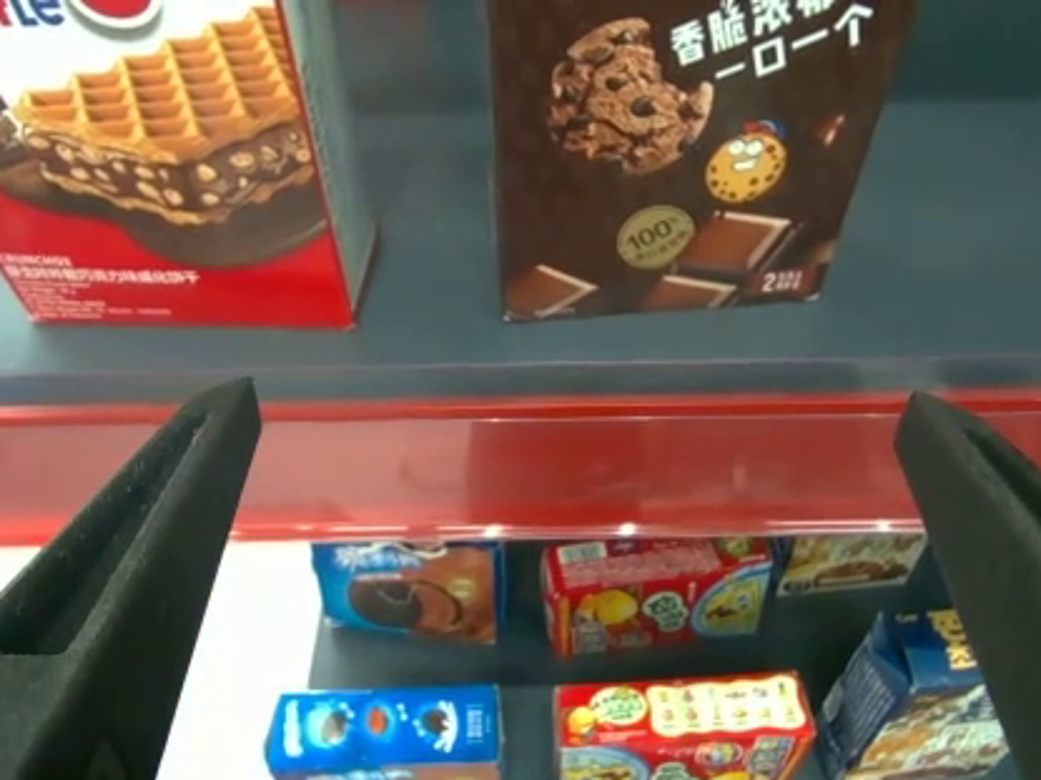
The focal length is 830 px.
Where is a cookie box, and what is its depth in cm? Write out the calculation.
Position in the image: (688, 141)
Opposite edges: (497, 160), (864, 160)
Span in the image = 864 - 497 = 367 px
Actual span ≈ 8.1 cm
Distance from the camera = focal length * actual span / span in the image = 830 * 8.1 / 367 = 18.3 cm
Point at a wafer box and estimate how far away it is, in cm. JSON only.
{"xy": [136, 154], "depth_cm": 18.3}
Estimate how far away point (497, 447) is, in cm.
20.6
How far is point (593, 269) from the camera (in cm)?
20.2
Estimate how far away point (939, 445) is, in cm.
11.4
